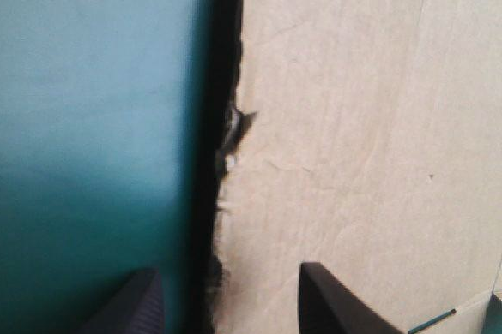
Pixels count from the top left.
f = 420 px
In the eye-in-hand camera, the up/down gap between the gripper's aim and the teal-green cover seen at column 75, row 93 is 5.8 cm up.
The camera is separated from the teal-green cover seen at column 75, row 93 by 8.8 cm.
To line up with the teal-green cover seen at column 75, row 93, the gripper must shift left.
